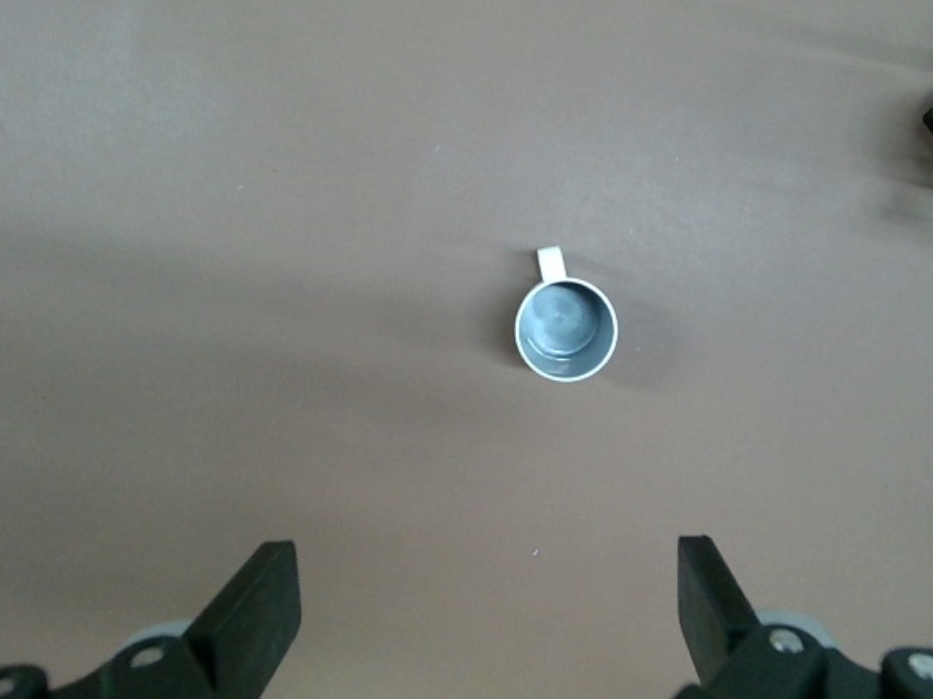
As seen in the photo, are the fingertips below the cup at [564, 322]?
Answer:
Yes.
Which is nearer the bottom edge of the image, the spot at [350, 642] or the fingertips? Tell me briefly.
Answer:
The spot at [350, 642] is nearer the bottom of the image than the fingertips.
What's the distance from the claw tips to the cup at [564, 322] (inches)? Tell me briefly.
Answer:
Measured from the fingertips, the cup at [564, 322] is 17.6 inches away.
